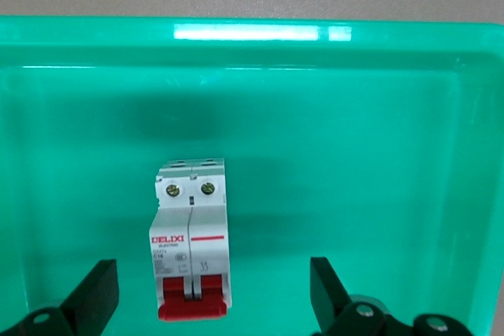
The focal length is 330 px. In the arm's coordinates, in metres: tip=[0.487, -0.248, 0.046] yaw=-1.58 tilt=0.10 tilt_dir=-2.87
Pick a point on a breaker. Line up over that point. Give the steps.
Breaker: at (192, 238)
Going straight down, the gripper lands at: (213, 264)
Offset right in the picture ≈ -0.009 m
Offset up in the picture ≈ 0.020 m
Picture right, in the arm's axes = (cos(yaw), sin(yaw)) = (cos(-1.58), sin(-1.58)) = (-0.009, -1.000)
Picture up, in the arm's axes = (-sin(yaw), cos(yaw)) = (1.000, -0.009)
Move = offset right × picture right + offset up × picture up = -0.009 × (-0.009, -1.000) + 0.020 × (1.000, -0.009) = (0.020, 0.009) m
Target = tip + move = (0.487, -0.248) + (0.020, 0.009) = (0.507, -0.239) m
Distance to move = √(0.020² + 0.009²) = 0.022 m
Lined up before the move (within 0.02 m)? 0.022 ≥ 0.02, so no
